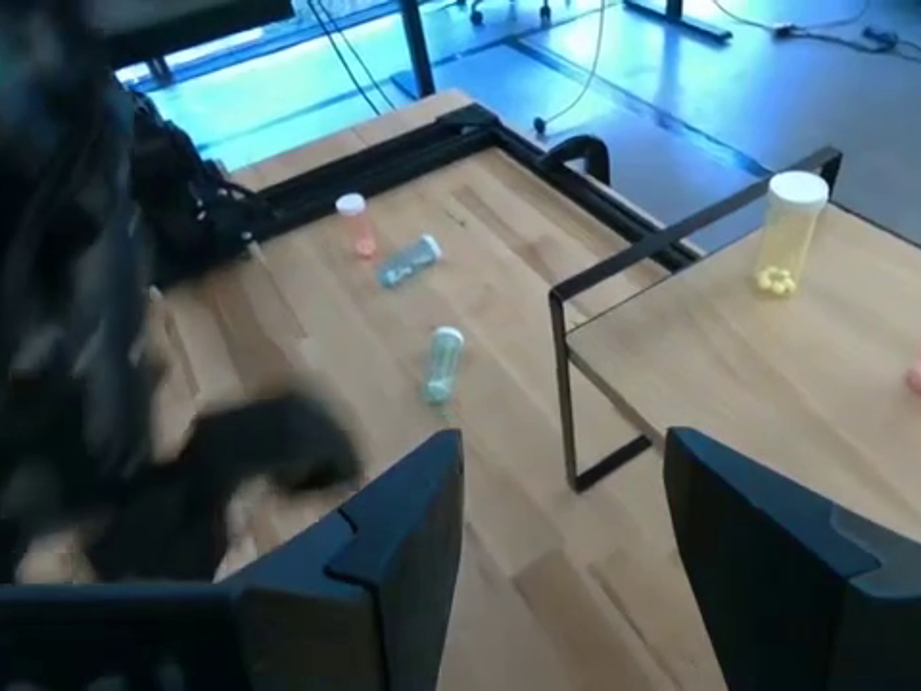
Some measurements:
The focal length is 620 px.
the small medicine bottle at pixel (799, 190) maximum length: 0.066 m.
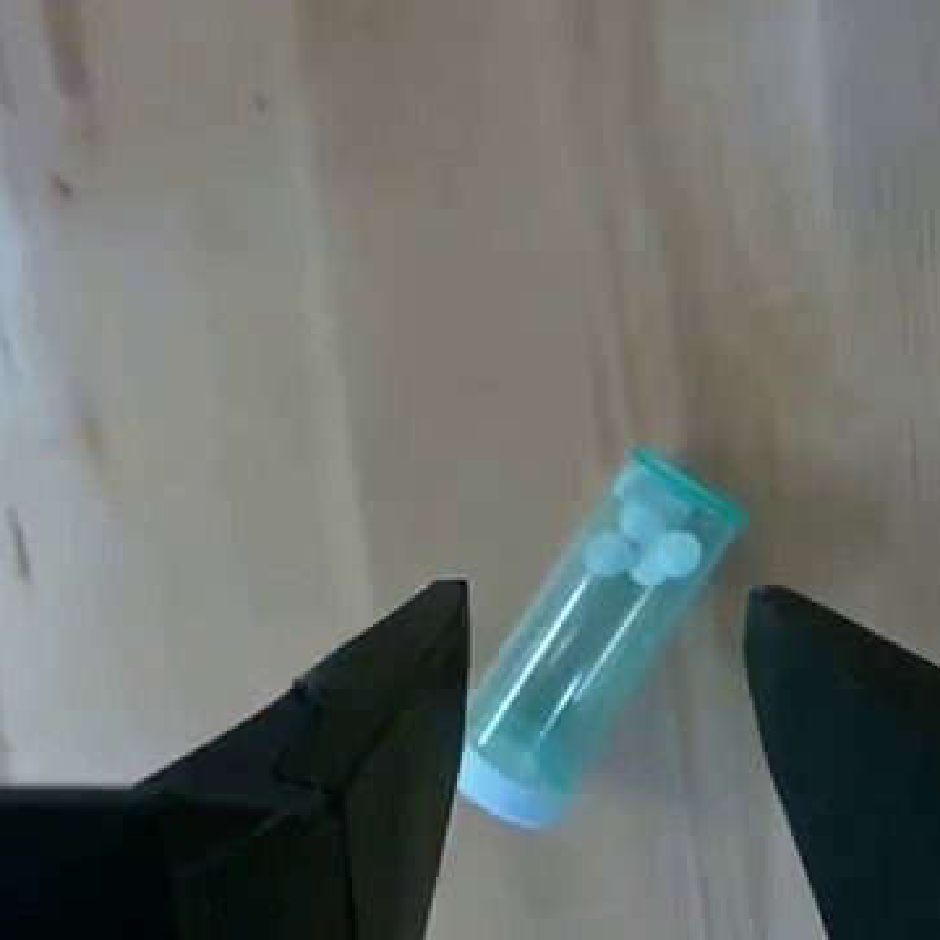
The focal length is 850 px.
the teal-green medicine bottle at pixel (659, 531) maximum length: 0.065 m.
